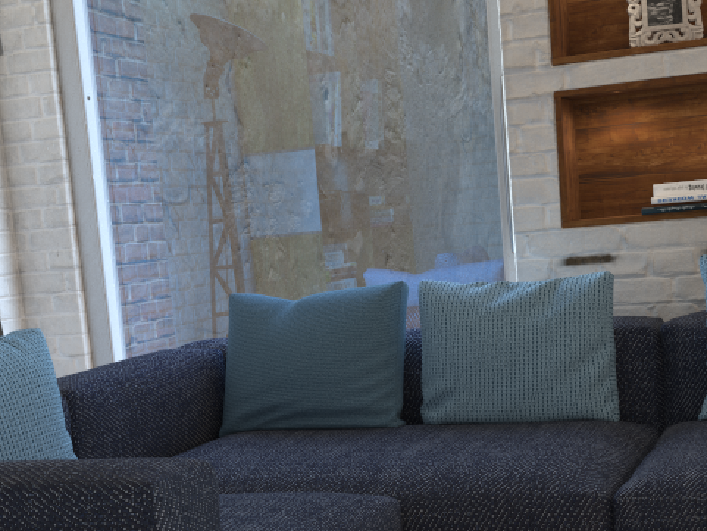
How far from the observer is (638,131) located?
3687 mm

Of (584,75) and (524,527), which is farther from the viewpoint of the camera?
(584,75)

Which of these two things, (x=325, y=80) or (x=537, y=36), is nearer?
(x=537, y=36)

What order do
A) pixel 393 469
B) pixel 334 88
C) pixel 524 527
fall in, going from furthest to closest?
pixel 334 88
pixel 393 469
pixel 524 527

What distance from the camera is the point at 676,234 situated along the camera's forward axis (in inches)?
138

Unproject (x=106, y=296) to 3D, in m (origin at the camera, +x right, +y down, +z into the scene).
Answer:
(-0.85, 0.11, 4.39)

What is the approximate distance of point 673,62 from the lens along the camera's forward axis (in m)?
3.47

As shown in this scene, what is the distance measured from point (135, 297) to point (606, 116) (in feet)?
5.61

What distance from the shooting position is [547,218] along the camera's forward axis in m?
3.62

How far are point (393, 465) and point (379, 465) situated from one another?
3 centimetres

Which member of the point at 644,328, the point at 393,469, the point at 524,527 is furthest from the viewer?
the point at 644,328

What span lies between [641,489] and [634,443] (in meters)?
0.49

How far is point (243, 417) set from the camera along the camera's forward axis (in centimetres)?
348

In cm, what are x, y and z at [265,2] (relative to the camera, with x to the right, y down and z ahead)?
(-28, -83, 418)

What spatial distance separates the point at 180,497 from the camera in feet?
5.88

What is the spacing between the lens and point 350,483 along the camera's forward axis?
2.77m

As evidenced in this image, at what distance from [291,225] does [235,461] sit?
130 centimetres

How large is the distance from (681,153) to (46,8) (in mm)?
2135

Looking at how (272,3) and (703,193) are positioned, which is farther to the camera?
(272,3)

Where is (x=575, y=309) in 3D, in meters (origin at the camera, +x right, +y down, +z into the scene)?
(0.55, 0.11, 3.21)

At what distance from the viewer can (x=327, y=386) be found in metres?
3.39

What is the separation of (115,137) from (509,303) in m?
1.73

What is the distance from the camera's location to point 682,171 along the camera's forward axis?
3649 millimetres
